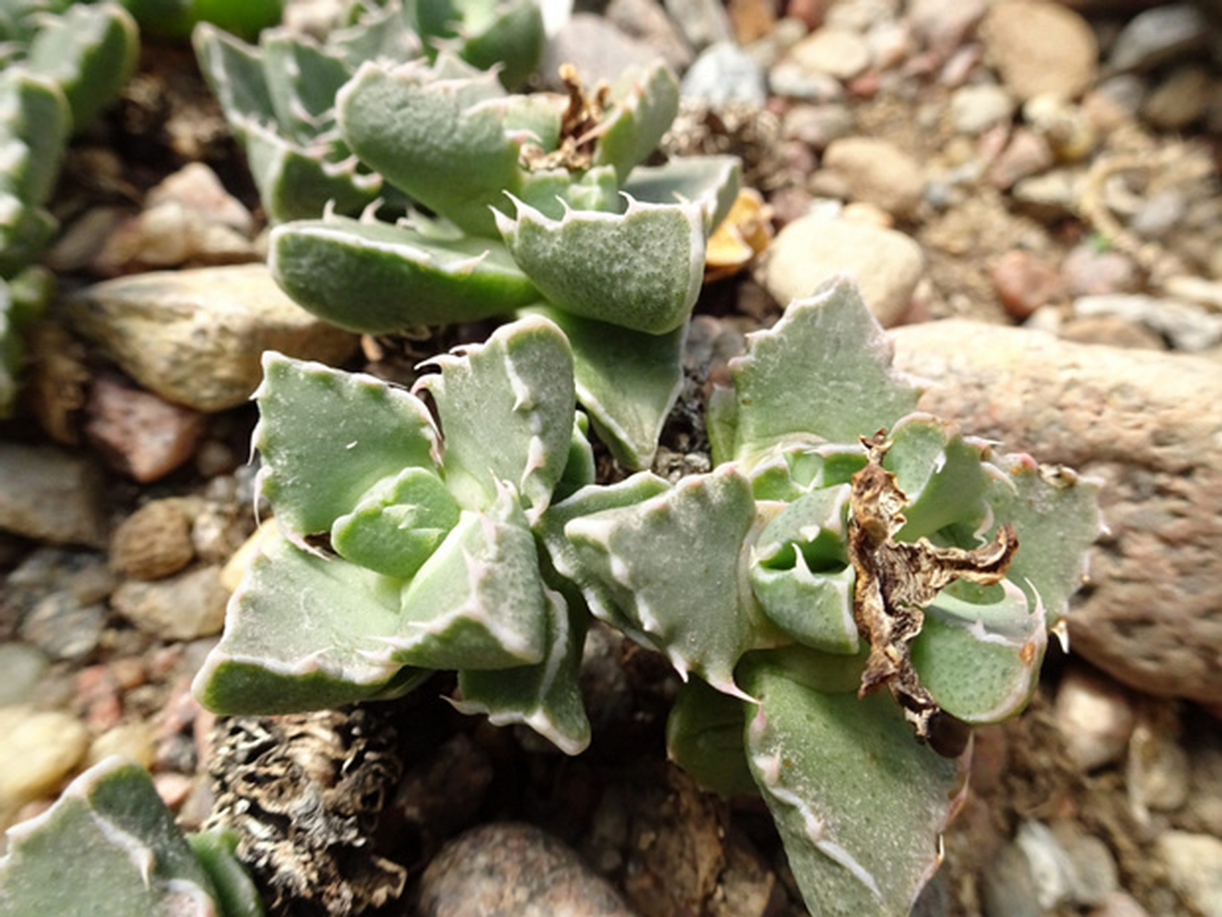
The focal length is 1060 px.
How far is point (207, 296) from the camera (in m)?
0.118
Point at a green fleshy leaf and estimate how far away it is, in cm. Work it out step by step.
Pixel: (393, 275)
Edge pixels: (271, 261), (537, 292)
Size in pixels = √((537 − 271)² + (292 − 261)²) = 268 px
Real size ≈ 2.5 cm
Depth = focal length × real size ÷ size in pixels = 1060 × 2.5 ÷ 268 = 9.9 cm
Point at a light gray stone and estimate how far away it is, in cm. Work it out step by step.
Pixel: (202, 332)
Edge pixels: (69, 320), (355, 342)
Size in pixels = √((355 − 69)² + (342 − 320)²) = 287 px
Real size ≈ 3.2 cm
Depth = focal length × real size ÷ size in pixels = 1060 × 3.2 ÷ 287 = 11.8 cm
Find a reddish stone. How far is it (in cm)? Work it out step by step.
Pixel: (140, 428)
Edge pixels: (87, 403), (192, 454)
Size in pixels = √((192 − 87)² + (454 − 403)²) = 117 px
Real size ≈ 1.3 cm
Depth = focal length × real size ÷ size in pixels = 1060 × 1.3 ÷ 117 = 11.8 cm
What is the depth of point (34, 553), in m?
0.118
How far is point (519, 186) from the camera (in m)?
0.105
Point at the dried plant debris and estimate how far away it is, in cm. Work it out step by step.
Pixel: (903, 584)
Edge pixels: (883, 430), (919, 738)
Size in pixels = √((919 − 883)² + (738 − 430)²) = 310 px
Real size ≈ 2.4 cm
Depth = focal length × real size ÷ size in pixels = 1060 × 2.4 ÷ 310 = 8.2 cm
